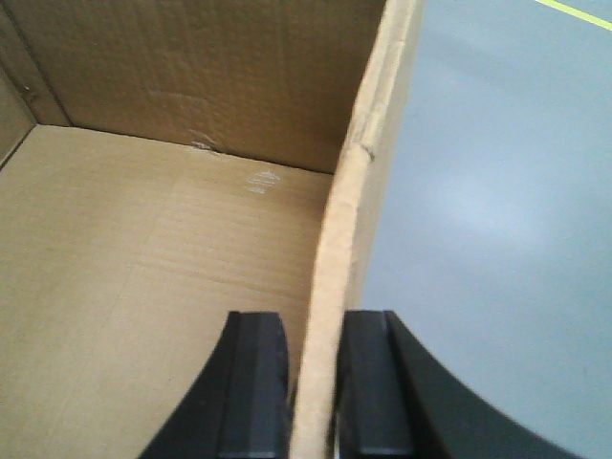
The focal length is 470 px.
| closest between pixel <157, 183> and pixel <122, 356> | pixel <122, 356> |
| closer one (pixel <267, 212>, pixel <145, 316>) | pixel <145, 316> |
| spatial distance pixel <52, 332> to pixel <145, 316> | 2 inches |
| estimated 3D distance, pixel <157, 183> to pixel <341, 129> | 6 inches |
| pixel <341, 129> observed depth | 13 inches |
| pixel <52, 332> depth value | 12 inches |
